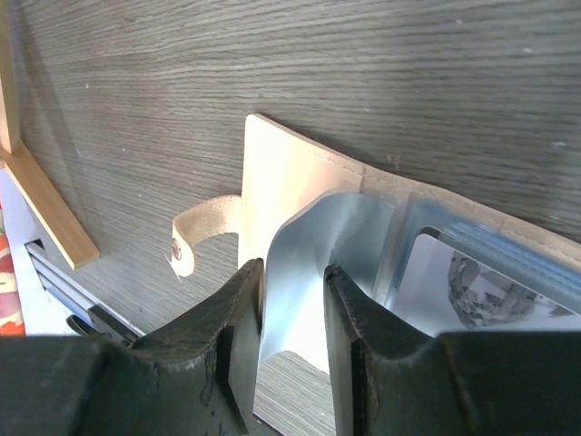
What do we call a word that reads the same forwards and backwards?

It is called a palindrome.

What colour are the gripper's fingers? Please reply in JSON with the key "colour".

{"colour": "black"}

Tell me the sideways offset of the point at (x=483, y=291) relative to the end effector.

right 2.1 in

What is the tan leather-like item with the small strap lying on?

A grey wood-grain surface

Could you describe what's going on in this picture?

Two dark gripper fingers reach toward an open, tan wallet-like item with a small strap and clear plastic sleeves. It lies on a grey wood-grain surface. Some light wooden pieces and other partly visible items are at the left edge.

